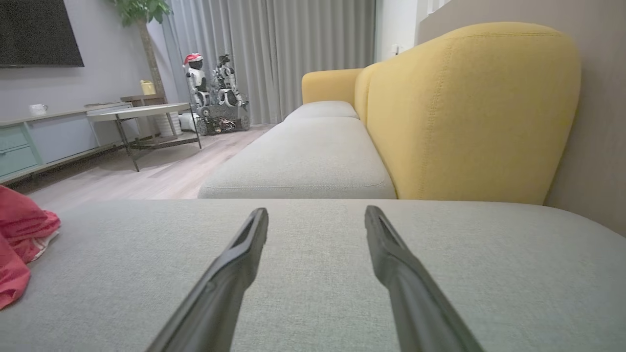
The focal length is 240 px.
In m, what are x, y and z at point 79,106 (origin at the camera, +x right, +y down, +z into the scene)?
(-2.322, -0.889, 2.297)

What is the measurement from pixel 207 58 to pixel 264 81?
91.5 cm

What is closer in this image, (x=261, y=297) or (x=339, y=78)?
(x=261, y=297)

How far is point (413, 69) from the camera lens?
1.879 ft

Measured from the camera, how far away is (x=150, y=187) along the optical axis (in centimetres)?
159.1

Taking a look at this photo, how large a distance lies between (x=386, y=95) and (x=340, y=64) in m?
2.950

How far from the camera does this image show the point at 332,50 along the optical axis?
10.976 ft

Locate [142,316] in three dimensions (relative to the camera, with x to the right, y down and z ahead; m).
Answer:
(-0.171, 0.121, 0.234)

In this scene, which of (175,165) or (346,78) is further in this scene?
(346,78)

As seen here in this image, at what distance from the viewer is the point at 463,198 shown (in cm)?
52.6

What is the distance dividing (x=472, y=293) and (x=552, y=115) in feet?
1.439

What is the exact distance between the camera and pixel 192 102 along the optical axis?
140.66 inches

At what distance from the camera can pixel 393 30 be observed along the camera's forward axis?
2111 millimetres

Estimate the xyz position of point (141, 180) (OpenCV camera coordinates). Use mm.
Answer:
(-1248, -108, 1728)

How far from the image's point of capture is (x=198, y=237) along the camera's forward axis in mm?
350

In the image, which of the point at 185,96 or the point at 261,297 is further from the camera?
the point at 185,96

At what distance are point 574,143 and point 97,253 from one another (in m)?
0.871

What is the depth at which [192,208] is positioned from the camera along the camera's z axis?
1.502ft

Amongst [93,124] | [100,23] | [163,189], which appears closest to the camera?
[163,189]

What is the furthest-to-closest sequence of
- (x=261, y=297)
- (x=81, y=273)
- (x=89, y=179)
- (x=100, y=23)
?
(x=100, y=23) > (x=89, y=179) > (x=81, y=273) > (x=261, y=297)

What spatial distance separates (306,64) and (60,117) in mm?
2817

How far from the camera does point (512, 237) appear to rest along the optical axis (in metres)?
0.323

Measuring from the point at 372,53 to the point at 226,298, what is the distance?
12.797 ft
